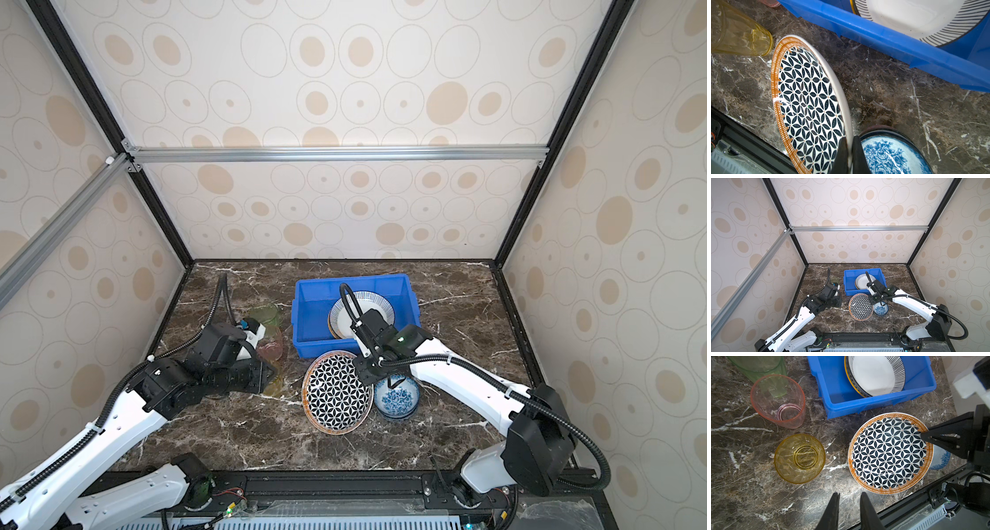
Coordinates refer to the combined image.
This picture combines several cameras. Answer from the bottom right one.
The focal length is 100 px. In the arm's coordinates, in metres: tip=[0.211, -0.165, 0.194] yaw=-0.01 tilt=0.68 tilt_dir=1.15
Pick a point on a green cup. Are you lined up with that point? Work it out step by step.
Green cup: pixel (759, 366)
Spot straight below the gripper: (827, 473)
Gap right in the image ≈ -0.132 m
Gap up in the image ≈ 0.186 m
Image right, in the arm's axes = (cos(yaw), sin(yaw)) = (cos(-0.01), sin(-0.01)) = (1.000, -0.010)
Image up, in the arm's axes = (-sin(yaw), cos(yaw)) = (0.010, 1.000)
Move = gap right × image right + gap up × image up = -0.132 × (1.000, -0.010) + 0.186 × (0.010, 1.000) = (-0.130, 0.187) m
Goal = tip + move = (0.211, -0.165) + (-0.130, 0.187) = (0.081, 0.022) m
Distance to move = √((-0.130)² + 0.187²) = 0.228 m
Lined up (within 0.02 m)? 0.228 ≥ 0.02, so no
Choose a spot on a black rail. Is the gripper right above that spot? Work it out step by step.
Black rail: pixel (907, 510)
Spot straight below the gripper: (827, 473)
Gap right in the image ≈ 0.280 m
Gap up in the image ≈ -0.129 m
Image right, in the arm's axes = (cos(yaw), sin(yaw)) = (cos(-0.01), sin(-0.01)) = (1.000, -0.010)
Image up, in the arm's axes = (-sin(yaw), cos(yaw)) = (0.010, 1.000)
Move = gap right × image right + gap up × image up = 0.280 × (1.000, -0.010) + (-0.129) × (0.010, 1.000) = (0.279, -0.132) m
Goal = tip + move = (0.211, -0.165) + (0.279, -0.132) = (0.490, -0.297) m
Distance to move = √(0.279² + (-0.132)²) = 0.309 m
Lined up (within 0.02 m)? 0.309 ≥ 0.02, so no
